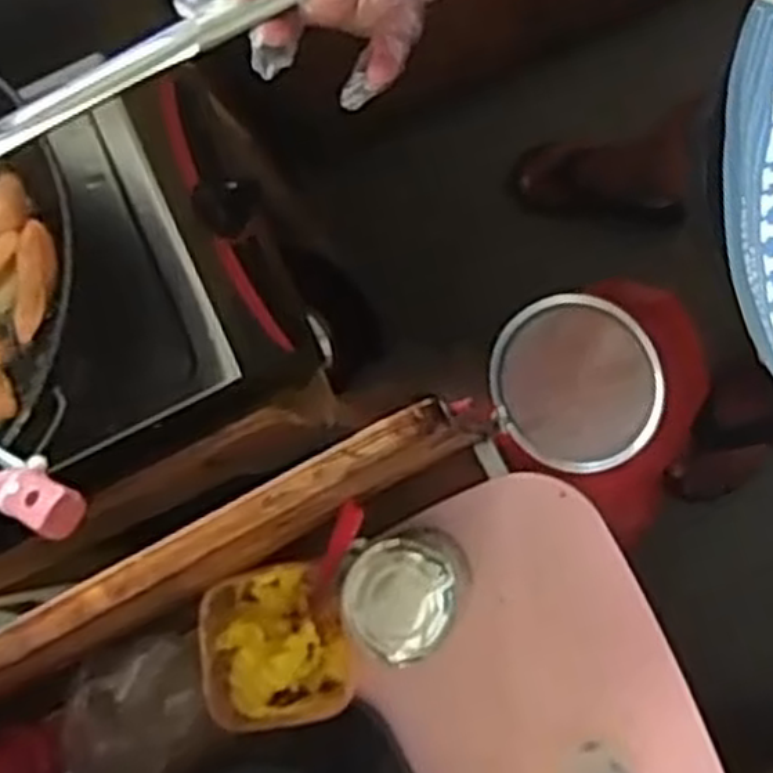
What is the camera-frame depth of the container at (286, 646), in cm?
67.2
